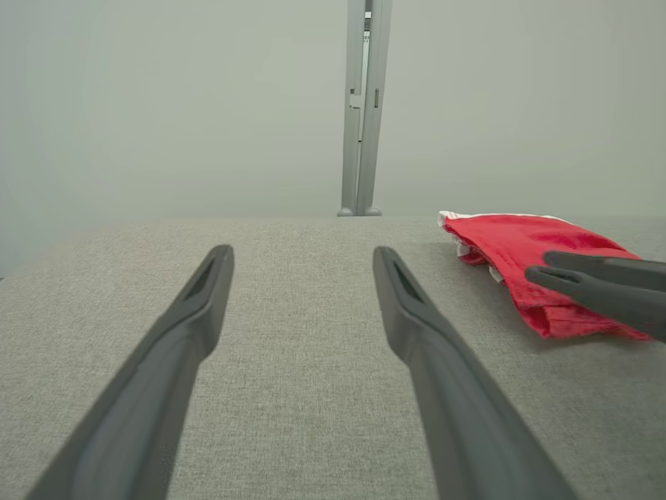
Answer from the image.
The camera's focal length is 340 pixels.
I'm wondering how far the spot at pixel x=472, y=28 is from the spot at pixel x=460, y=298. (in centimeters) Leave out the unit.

58.6

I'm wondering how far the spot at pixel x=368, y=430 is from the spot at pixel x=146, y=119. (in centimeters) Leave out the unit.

72.2

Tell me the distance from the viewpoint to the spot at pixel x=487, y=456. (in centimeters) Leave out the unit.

5.9

